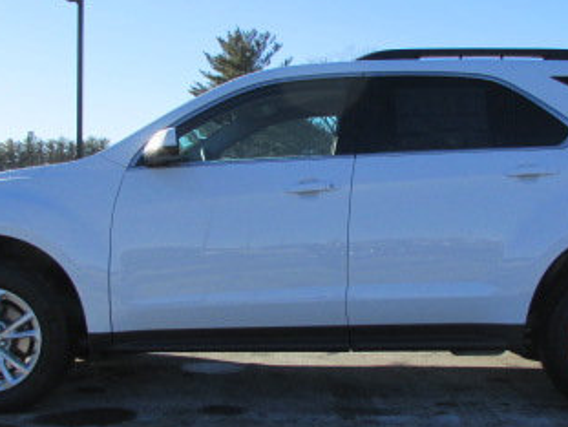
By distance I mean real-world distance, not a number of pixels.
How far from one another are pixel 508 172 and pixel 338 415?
167cm

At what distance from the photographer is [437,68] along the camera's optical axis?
171 inches

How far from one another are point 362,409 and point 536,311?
1152 millimetres

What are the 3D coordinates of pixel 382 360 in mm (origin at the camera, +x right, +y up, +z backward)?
(763, -1130, -5794)

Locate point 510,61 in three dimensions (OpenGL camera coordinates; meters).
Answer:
(1.34, 0.90, -4.40)

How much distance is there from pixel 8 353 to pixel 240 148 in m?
1.74

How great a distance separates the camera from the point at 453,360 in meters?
5.81

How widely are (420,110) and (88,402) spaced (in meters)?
2.67

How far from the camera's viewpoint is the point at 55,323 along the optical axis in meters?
4.25

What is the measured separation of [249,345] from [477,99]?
189 cm

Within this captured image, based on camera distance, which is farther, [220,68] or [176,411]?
[220,68]

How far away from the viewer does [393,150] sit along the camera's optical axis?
423cm

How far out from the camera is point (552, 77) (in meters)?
4.29

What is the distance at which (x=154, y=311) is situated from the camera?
4.18 metres

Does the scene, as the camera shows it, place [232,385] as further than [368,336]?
Yes

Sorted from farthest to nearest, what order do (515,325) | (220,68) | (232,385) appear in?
(220,68)
(232,385)
(515,325)

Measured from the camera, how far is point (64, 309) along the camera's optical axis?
434 centimetres

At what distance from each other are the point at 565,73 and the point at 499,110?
0.46 metres

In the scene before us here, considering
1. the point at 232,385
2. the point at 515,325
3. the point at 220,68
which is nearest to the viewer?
the point at 515,325

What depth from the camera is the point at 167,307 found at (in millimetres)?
4172

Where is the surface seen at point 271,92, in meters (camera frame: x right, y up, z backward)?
(-0.07, 0.71, -4.42)

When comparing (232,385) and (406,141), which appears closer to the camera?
(406,141)

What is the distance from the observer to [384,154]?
166 inches
